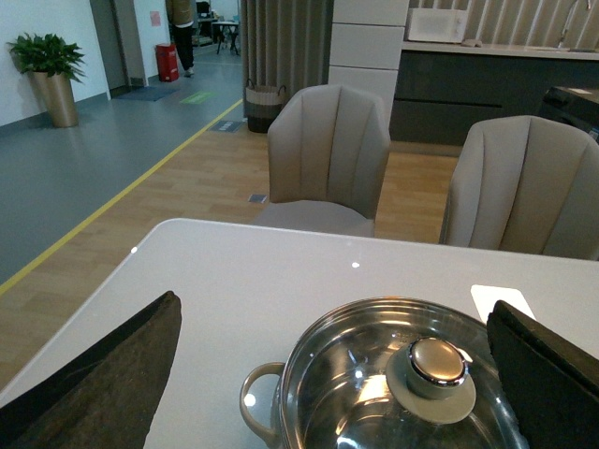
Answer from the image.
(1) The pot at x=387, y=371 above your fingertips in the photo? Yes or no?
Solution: No.
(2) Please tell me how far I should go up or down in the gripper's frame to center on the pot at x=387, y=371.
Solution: Down 18.8 centimeters.
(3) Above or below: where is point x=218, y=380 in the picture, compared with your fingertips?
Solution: Below.
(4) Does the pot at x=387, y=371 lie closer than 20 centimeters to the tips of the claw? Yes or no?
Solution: No.
